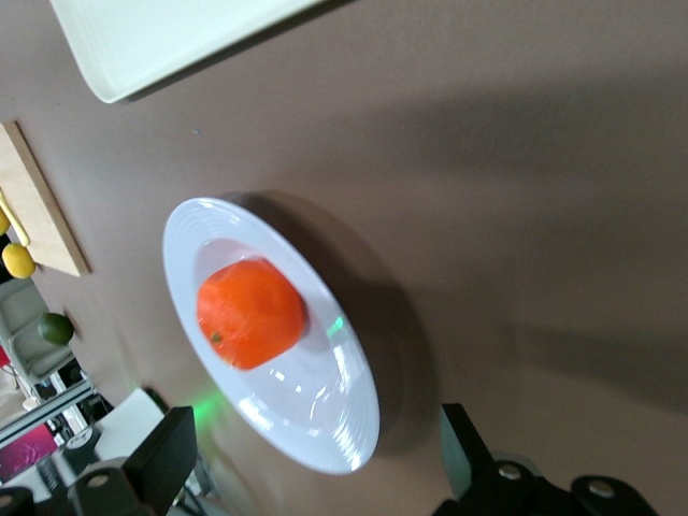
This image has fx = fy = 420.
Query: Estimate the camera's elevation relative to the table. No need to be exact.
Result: 0.16 meters
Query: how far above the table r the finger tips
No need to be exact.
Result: 0.09 meters
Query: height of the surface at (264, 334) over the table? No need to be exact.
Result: 0.04 meters
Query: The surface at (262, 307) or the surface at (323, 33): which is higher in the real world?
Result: The surface at (262, 307)
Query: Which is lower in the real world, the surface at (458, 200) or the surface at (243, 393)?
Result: The surface at (458, 200)
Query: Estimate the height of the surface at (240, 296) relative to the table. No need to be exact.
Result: 0.04 meters
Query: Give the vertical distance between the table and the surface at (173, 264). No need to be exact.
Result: 0.03 meters
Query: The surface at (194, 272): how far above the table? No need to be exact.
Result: 0.03 meters
